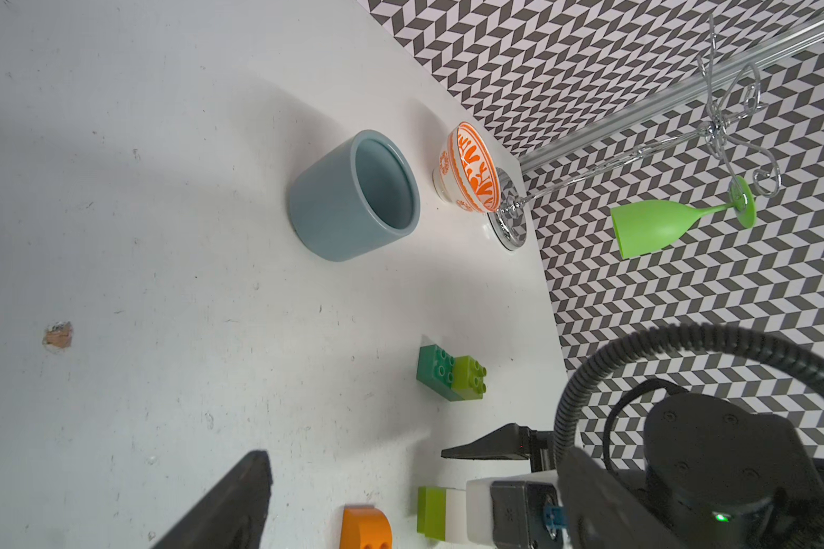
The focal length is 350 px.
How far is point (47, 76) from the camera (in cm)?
18.0
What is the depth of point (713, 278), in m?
0.657
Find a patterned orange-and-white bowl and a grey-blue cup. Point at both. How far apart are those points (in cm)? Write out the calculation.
Patterned orange-and-white bowl: pixel (464, 185), depth ~ 43.4 cm
Grey-blue cup: pixel (354, 196), depth ~ 23.6 cm
Offset in the image plane ~ 11.9 cm
Depth offset = 43.4 - 23.6 = 19.8 cm
Total distance = sqrt(offset in the image plane**2 + depth offset**2) = sqrt(11.9**2 + 19.8**2) = 23.1 cm
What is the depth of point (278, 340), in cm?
24.3
